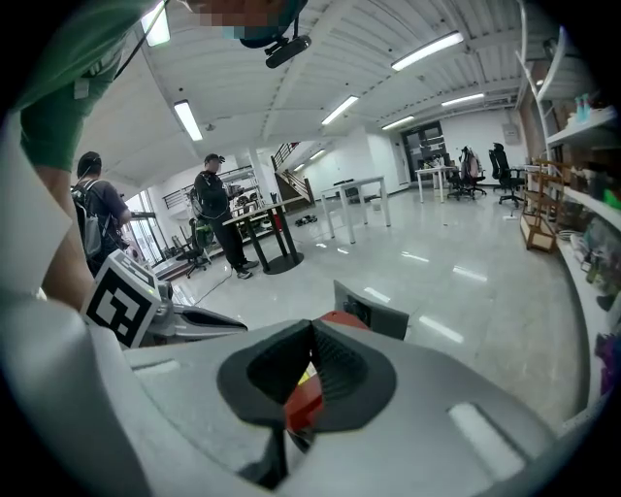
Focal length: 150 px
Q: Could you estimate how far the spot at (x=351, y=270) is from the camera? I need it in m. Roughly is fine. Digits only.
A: 1.3
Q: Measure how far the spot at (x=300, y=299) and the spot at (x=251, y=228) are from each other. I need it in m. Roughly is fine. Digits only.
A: 1.0
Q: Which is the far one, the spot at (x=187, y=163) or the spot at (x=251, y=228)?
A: spot at (x=187, y=163)
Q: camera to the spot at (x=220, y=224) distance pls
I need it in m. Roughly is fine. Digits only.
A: 1.6
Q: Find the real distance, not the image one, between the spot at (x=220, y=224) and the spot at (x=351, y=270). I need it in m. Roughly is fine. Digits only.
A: 1.6
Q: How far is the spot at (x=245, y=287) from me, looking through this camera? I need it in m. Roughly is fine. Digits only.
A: 1.6
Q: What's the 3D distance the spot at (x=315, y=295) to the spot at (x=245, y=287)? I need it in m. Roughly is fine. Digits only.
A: 0.9
